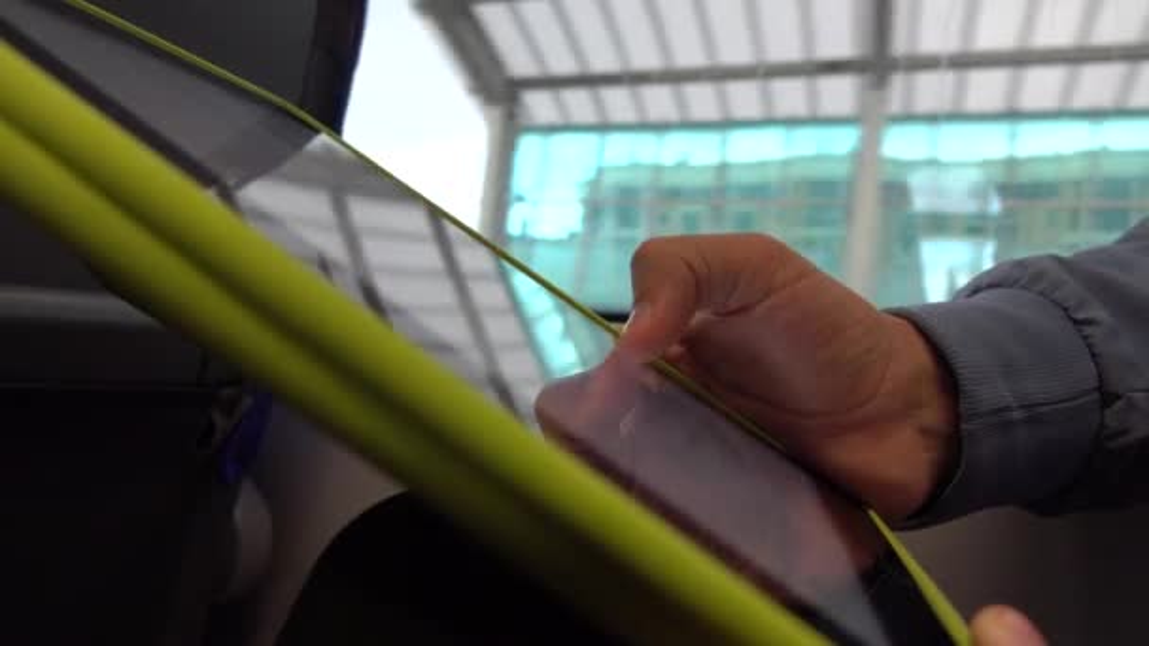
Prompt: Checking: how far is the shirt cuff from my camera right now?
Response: 0.446 m

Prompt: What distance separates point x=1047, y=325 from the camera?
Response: 0.468 m

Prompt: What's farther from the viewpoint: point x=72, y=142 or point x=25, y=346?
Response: point x=25, y=346

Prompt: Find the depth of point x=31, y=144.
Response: 0.217 m

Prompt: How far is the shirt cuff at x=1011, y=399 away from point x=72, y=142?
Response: 0.357 m

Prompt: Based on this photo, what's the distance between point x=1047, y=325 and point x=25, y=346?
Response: 0.402 m

